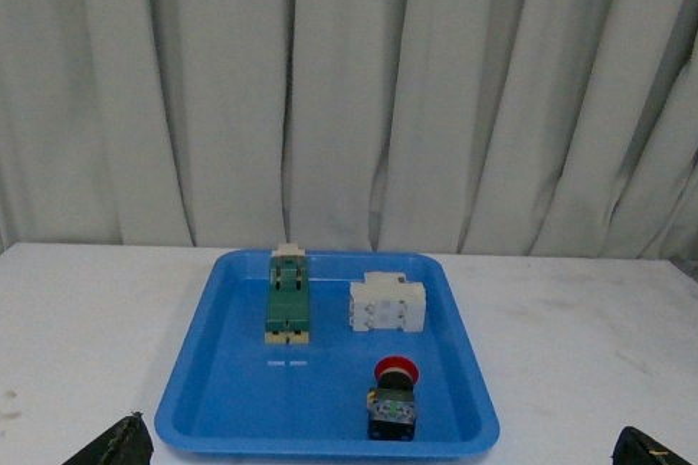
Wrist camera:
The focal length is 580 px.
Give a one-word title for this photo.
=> Components
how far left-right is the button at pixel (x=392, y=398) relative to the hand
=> 4.9 cm right
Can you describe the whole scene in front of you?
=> A blue tray sits on a white tabletop in front of a pale grey curtain. In the tray are a green block-shaped part with cream ends, a white boxy module, and a black part topped with a red mushroom-shaped button. Dark tips show at the lower left and lower right edges of the view.
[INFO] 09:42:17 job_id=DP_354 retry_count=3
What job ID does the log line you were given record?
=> The job ID is DP_354.
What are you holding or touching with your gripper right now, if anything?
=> Nothing; the gripper is empty.
